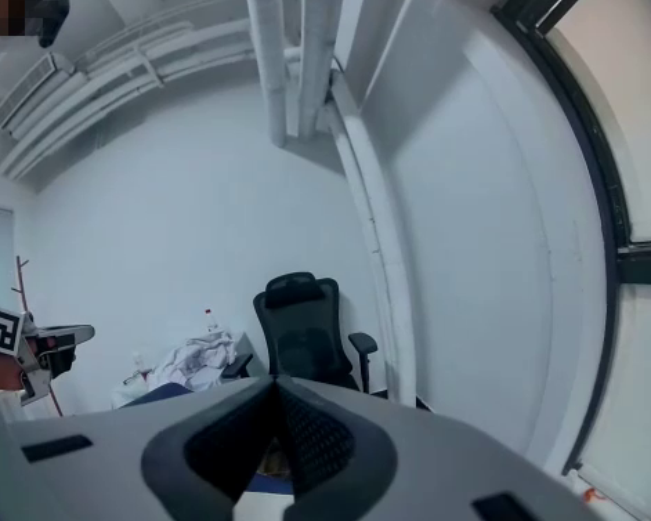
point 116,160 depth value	112 cm
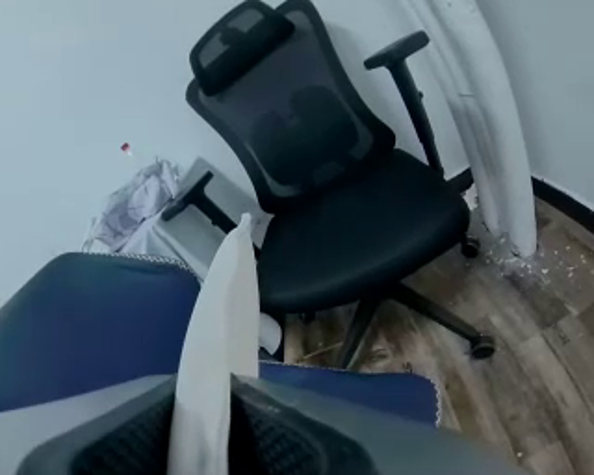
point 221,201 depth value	107 cm
